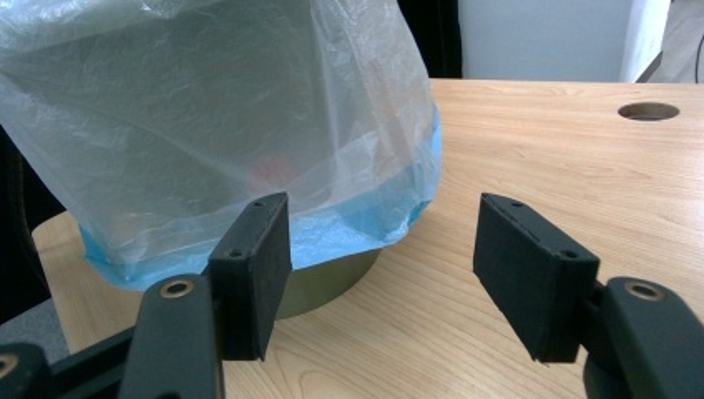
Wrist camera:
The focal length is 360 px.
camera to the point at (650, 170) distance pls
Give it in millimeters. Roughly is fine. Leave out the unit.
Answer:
294
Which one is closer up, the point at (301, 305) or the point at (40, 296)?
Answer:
point at (301, 305)
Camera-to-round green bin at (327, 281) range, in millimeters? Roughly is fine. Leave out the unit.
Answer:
242
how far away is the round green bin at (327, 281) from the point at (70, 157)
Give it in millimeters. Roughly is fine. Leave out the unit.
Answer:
156
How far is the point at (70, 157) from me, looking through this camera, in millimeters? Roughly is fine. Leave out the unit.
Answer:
163
